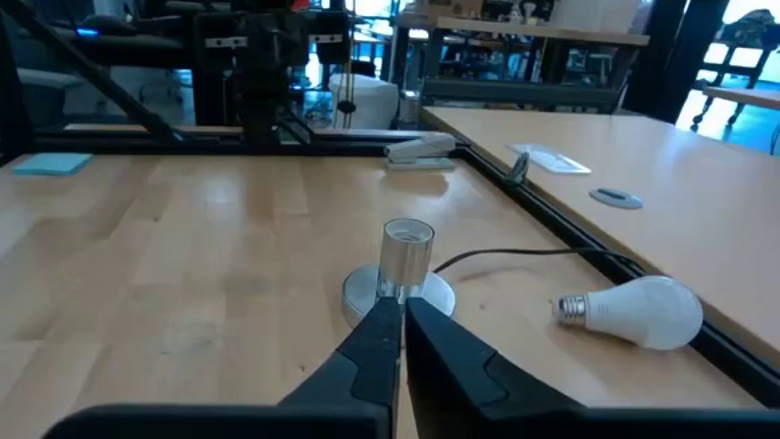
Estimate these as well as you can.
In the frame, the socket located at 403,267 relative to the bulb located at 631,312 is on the left.
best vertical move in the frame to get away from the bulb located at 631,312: up
